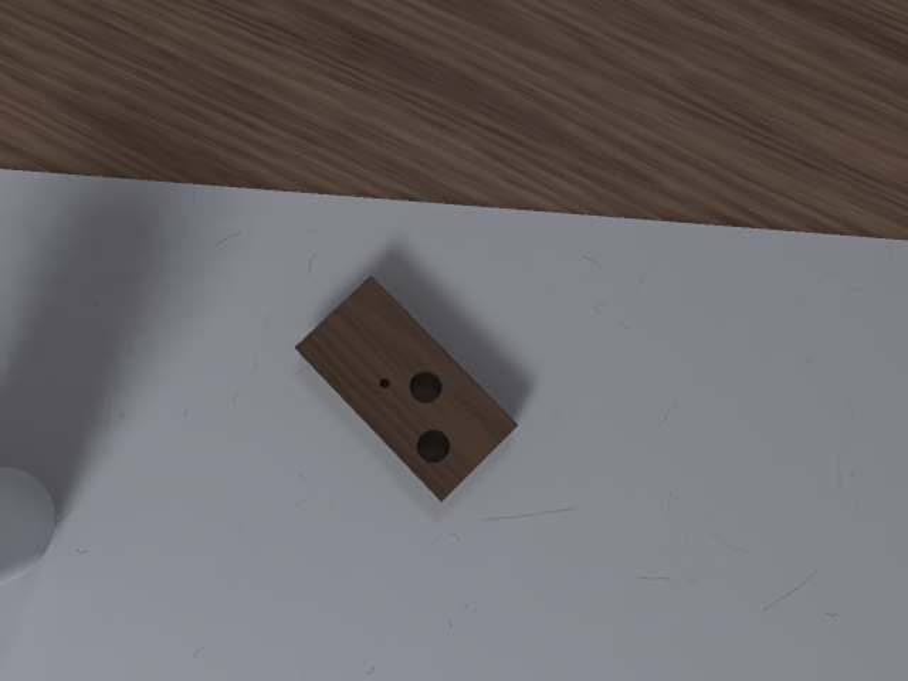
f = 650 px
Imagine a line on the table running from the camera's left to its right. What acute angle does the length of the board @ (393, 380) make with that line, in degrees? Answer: 46 deg
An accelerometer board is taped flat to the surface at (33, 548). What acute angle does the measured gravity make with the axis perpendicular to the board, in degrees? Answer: 84 deg
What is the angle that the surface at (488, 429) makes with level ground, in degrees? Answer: 0 deg
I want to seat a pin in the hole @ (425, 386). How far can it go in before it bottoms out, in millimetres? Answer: 10 millimeters
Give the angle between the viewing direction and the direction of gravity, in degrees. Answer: 8 deg
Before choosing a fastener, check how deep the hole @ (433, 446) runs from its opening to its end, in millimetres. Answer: 11 millimeters
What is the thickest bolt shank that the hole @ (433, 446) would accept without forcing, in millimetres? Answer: 14 millimeters
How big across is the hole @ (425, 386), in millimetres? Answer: 14 millimeters
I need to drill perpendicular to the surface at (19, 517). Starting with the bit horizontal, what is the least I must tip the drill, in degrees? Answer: 5 deg
